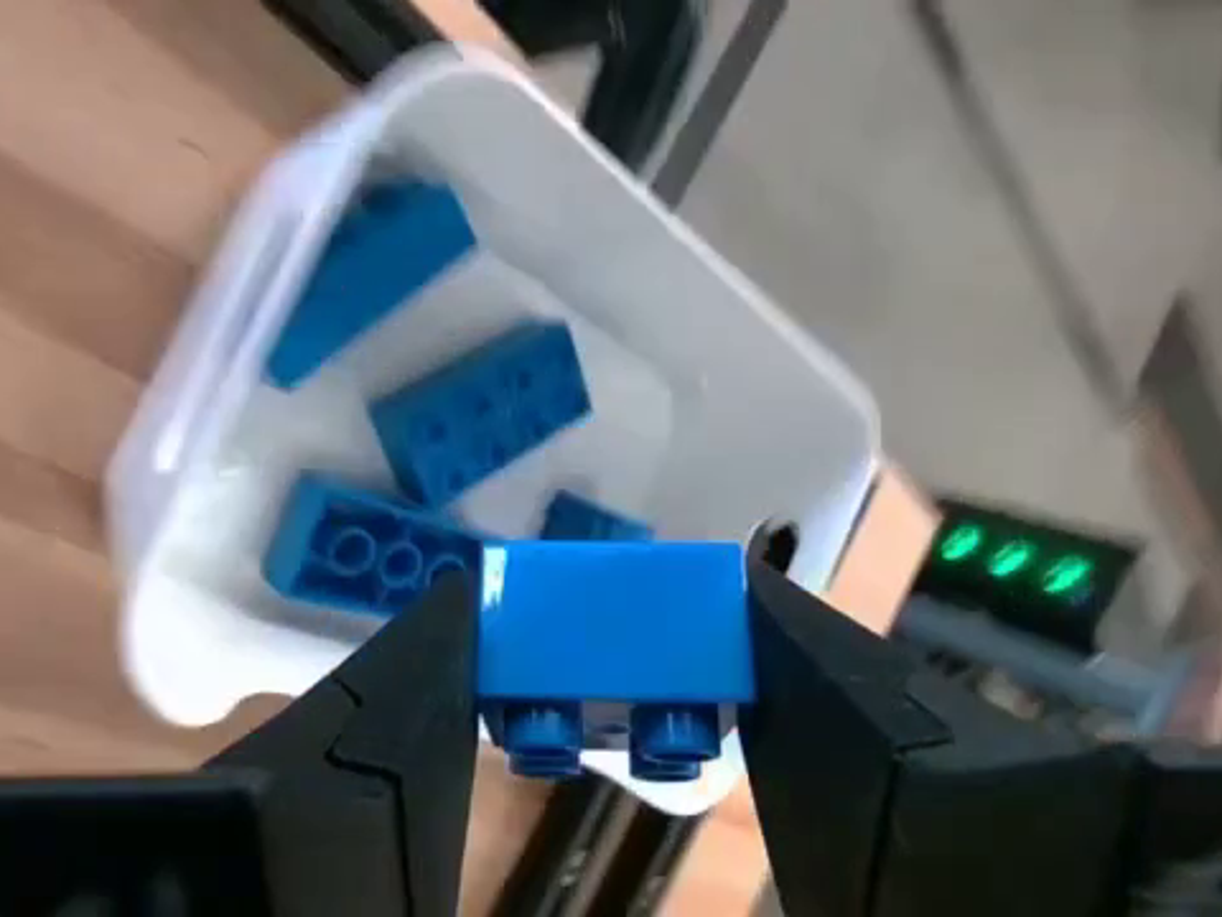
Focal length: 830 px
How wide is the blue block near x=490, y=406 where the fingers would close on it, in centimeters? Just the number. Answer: 3.4
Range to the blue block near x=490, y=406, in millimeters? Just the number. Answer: 251
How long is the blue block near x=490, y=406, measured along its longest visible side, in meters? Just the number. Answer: 0.066
